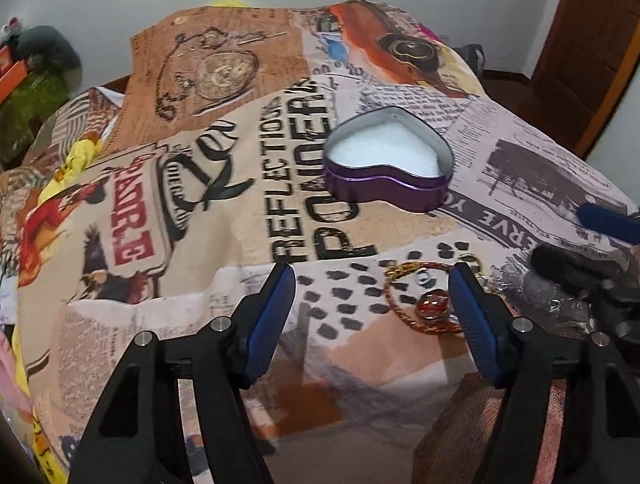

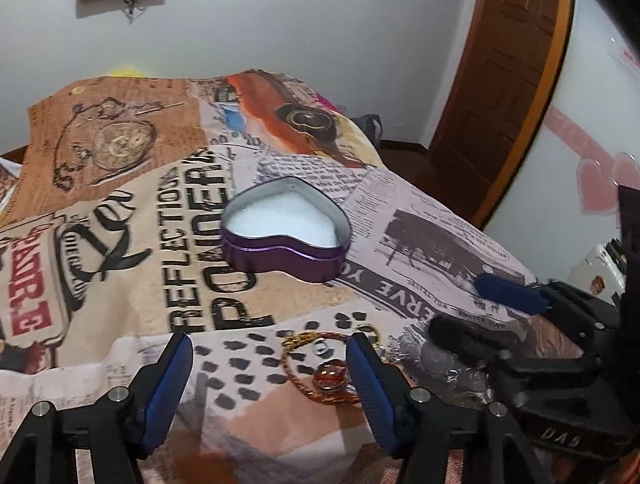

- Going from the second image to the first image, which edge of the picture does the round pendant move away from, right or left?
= left
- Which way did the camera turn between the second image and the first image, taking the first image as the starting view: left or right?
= right
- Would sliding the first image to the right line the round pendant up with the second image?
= no
